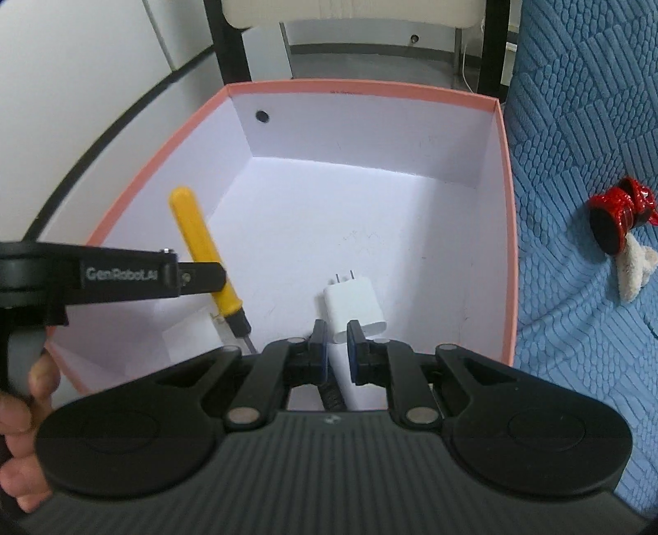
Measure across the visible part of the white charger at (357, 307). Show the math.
Real span: about 4.2 cm
Edge pixels: (327, 315), (378, 303)
Span in pixels = sqrt((378 - 327)^2 + (315 - 303)^2) = 52 px
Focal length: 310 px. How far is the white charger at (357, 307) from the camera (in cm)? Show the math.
Depth = focal length * real span / span in pixels = 310 * 4.2 / 52 = 25.0 cm
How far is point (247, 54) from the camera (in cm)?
53.1
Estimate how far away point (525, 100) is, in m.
0.224
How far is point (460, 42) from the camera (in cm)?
105.5
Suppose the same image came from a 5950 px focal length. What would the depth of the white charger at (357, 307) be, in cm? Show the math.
Depth = focal length * real span / span in pixels = 5950 * 4.2 / 52 = 480.6 cm
